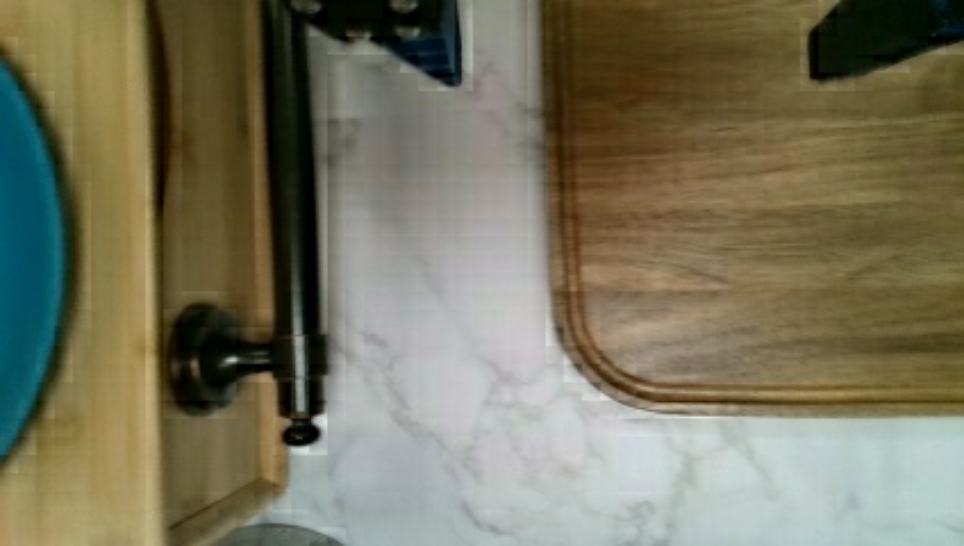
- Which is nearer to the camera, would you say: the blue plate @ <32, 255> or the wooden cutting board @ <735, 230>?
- the blue plate
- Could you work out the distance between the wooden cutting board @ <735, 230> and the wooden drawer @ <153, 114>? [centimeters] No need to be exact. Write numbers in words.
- twenty-eight centimetres
